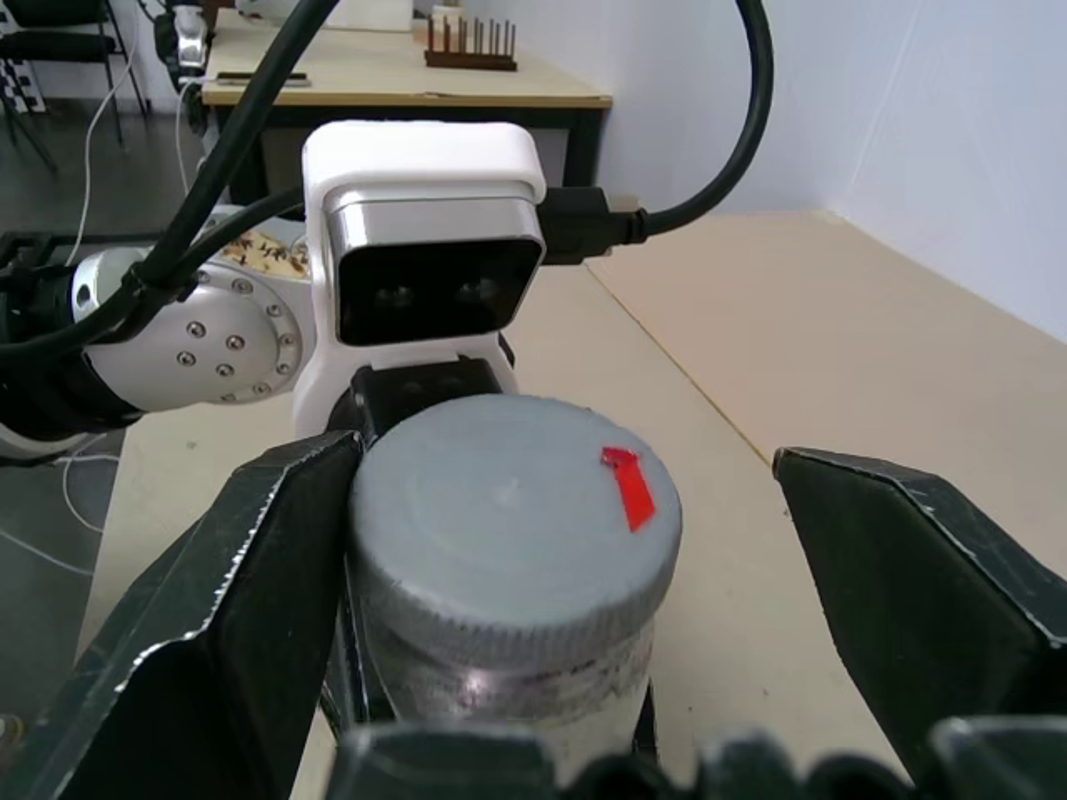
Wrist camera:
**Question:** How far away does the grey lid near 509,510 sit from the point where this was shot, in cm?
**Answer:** Approximately 8.8 centimeters.

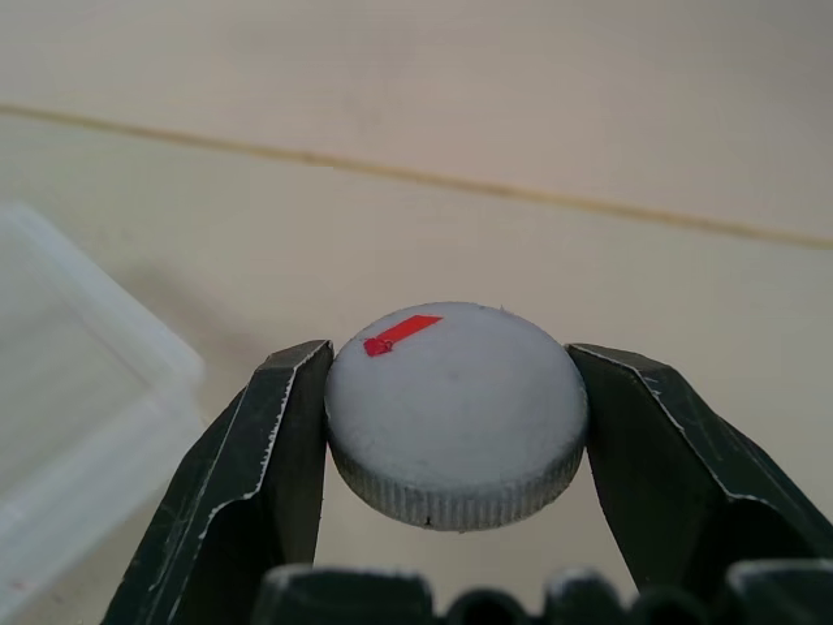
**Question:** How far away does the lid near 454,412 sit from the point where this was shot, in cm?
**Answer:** Approximately 8.3 centimeters.

